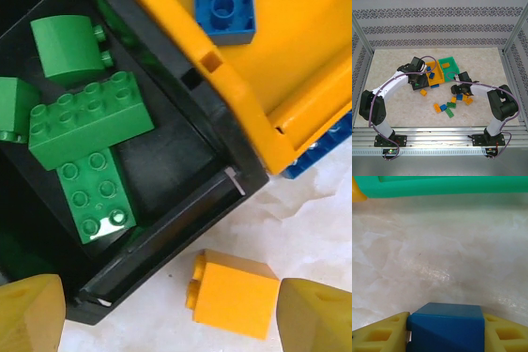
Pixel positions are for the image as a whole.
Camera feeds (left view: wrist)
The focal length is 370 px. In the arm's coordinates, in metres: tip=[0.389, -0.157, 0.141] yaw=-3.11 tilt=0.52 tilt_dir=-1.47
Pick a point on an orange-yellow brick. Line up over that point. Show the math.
Orange-yellow brick: pixel (235, 292)
Spot straight below the gripper: (177, 240)
Error right in the image ~ 0.029 m
Error up in the image ~ -0.026 m
Image right, in the arm's axes = (cos(yaw), sin(yaw)) = (cos(-3.11), sin(-3.11)) = (-1.000, -0.032)
Image up, in the arm's axes = (-sin(yaw), cos(yaw)) = (0.032, -1.000)
Move = error right * image right + error up * image up = 0.029 * (-1.000, -0.032) + (-0.026) * (0.032, -1.000) = (-0.030, 0.025) m
Goal = tip + move = (0.389, -0.157) + (-0.030, 0.025) = (0.359, -0.132) m
Length of the move = sqrt((-0.030)**2 + 0.025**2) = 0.039 m
Lined up before the move (within 0.02 m)? 0.039 >= 0.02, so no
